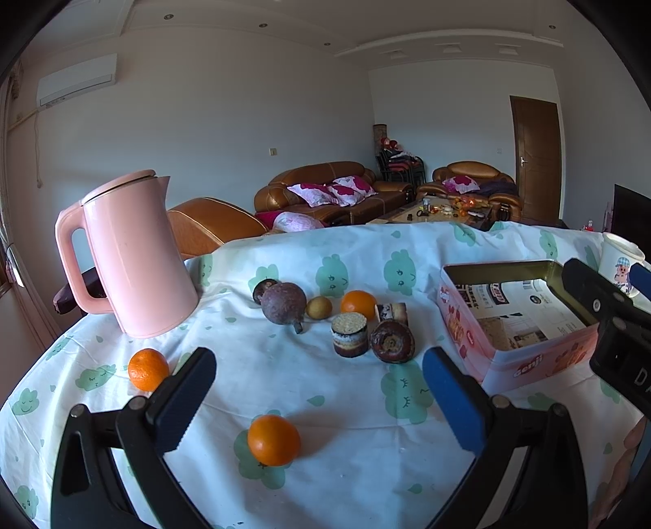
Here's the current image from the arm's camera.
Input: From the camera's view, would pushing the pink kettle on its right side make it slide toward the orange at (274,440)?
Output: No
Input: A cursor meant for the dark purple fruit at (283,302) was placed on the pink kettle by mistake. Which direction, as seen in this photo, corrects it: right or left?
Output: Right
Input: Suppose the orange at (274,440) and the pink kettle traded spots. Would the orange at (274,440) then be farther from the camera than the pink kettle?
Output: Yes
